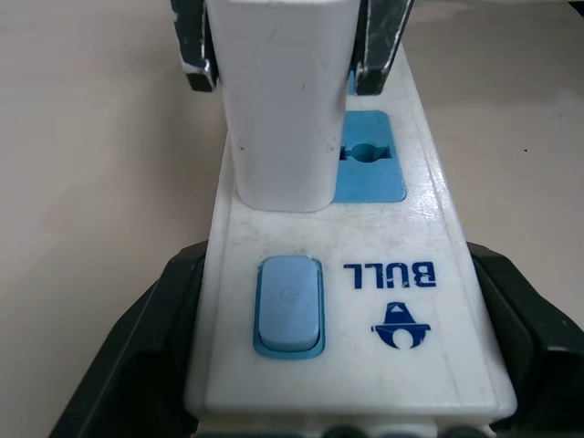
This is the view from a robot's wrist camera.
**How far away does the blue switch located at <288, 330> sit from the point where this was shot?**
~7 centimeters

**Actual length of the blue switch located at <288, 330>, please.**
~2 centimeters

